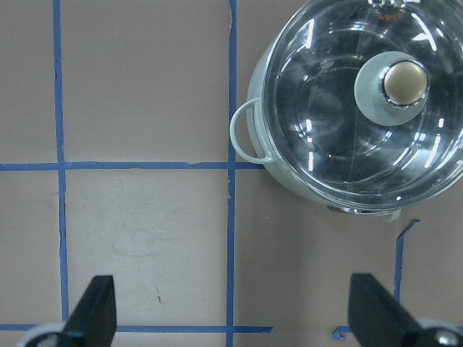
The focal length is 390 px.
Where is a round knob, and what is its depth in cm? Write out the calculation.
Location: (405, 83)
Edges: (383, 83), (427, 83)
Apparent size = 427 - 383 = 44 px
Actual size ≈ 3.8 cm
Distance = focal length * actual size / apparent size = 390 * 3.8 / 44 = 33.7 cm
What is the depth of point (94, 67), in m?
0.537
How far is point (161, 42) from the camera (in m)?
0.534
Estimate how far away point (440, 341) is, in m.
0.097
